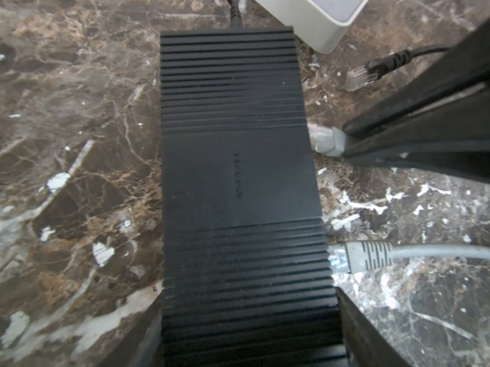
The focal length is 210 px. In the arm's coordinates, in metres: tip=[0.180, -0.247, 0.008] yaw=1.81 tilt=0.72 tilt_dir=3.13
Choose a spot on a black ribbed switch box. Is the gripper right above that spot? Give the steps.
Black ribbed switch box: at (236, 165)
Where the gripper would land: (249, 302)
Error right in the image ≈ -0.010 m
Error up in the image ≈ 0.054 m
Image right, in the arm's axes = (cos(yaw), sin(yaw)) = (cos(1.81), sin(1.81)) = (-0.237, 0.972)
Image up, in the arm's axes = (-sin(yaw), cos(yaw)) = (-0.972, -0.237)
Move = error right × image right + error up × image up = -0.010 × (-0.237, 0.972) + 0.054 × (-0.972, -0.237) = (-0.050, -0.023) m
Goal = tip + move = (0.180, -0.247) + (-0.050, -0.023) = (0.130, -0.270) m
Distance to move = √((-0.050)² + (-0.023)²) = 0.055 m
Lined up (within 0.02 m)? 0.055 ≥ 0.02, so no
